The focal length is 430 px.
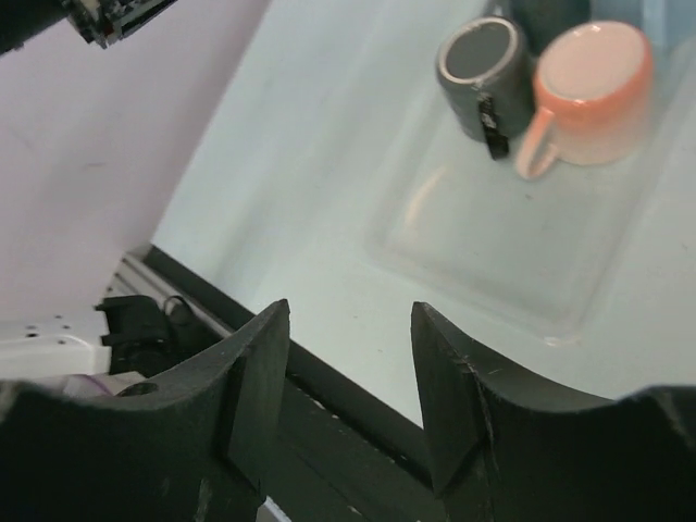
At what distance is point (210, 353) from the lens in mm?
98

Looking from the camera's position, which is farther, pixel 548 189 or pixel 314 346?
pixel 314 346

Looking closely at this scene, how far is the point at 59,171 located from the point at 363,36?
50.5cm

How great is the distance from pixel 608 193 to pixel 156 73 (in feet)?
2.271

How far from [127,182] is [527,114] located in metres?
0.642

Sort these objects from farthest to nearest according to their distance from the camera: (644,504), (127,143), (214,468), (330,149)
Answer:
(127,143), (330,149), (214,468), (644,504)

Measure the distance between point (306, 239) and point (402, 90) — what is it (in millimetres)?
226

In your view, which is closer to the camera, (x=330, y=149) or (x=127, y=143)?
(x=330, y=149)

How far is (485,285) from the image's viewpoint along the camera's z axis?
16.27 inches

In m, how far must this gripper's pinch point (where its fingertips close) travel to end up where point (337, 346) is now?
0.345

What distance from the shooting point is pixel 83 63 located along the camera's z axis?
24.59 inches

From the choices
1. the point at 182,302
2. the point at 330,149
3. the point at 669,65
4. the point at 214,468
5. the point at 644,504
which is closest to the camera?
the point at 644,504

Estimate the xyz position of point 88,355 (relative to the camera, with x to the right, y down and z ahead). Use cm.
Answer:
(-28.1, 9.7, 44.8)

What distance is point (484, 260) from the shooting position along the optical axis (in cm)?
42.1

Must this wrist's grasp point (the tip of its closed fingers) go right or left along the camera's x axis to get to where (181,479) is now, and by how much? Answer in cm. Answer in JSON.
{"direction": "left", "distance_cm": 2.3}

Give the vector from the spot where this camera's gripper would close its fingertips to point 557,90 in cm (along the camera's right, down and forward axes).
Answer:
(16.3, -15.4, 18.4)

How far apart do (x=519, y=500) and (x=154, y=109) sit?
809mm

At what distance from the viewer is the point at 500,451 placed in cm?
6.3

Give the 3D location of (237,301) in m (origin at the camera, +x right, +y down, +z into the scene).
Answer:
(-0.161, 0.053, 0.595)

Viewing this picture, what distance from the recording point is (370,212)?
0.513m

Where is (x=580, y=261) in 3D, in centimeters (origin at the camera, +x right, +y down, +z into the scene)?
(20.1, -0.2, 37.4)

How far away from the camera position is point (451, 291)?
430 mm

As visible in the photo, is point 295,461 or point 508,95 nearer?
point 508,95

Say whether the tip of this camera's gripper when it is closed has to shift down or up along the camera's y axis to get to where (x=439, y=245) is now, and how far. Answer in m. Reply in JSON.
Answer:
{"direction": "up", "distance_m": 0.037}

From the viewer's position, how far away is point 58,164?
0.645m

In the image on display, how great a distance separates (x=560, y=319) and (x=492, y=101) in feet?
0.669

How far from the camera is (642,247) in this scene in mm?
351
